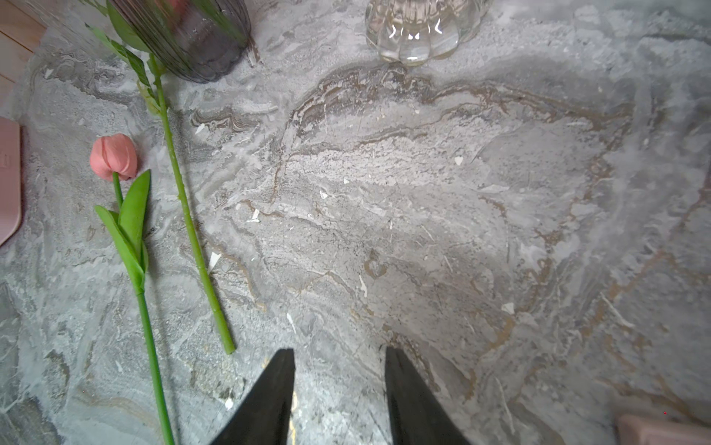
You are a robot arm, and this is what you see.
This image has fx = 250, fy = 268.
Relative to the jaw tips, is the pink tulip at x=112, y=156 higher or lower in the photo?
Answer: Higher.
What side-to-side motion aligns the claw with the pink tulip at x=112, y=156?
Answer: Left by 22.4 cm.
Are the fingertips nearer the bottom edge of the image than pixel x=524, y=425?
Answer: No.
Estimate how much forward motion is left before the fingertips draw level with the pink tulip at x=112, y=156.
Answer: 17.6 cm.
